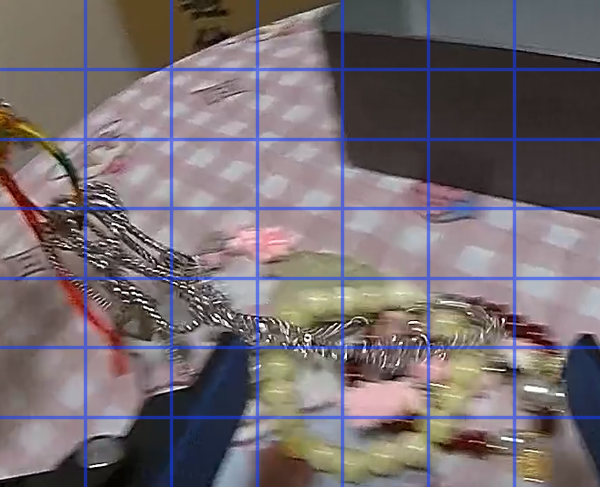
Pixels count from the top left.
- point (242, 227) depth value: 230 mm.
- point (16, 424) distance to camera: 186 mm.
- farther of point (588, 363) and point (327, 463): Point (327, 463).
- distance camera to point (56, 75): 925 mm.
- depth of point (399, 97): 199 mm.
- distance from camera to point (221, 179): 255 mm.
